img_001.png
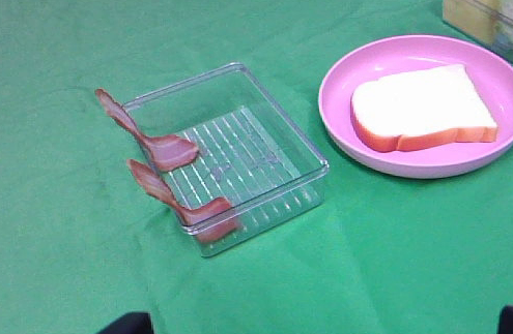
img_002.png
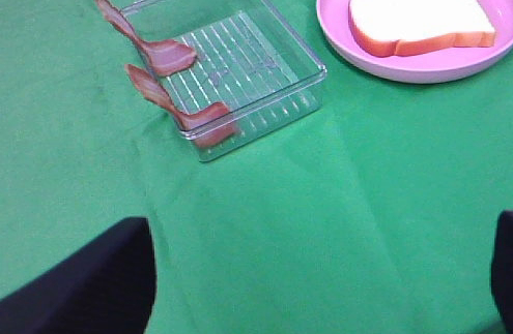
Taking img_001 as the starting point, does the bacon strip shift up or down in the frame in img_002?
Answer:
up
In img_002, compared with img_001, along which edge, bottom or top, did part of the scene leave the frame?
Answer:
top
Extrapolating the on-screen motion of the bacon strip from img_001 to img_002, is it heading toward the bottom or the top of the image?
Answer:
the top
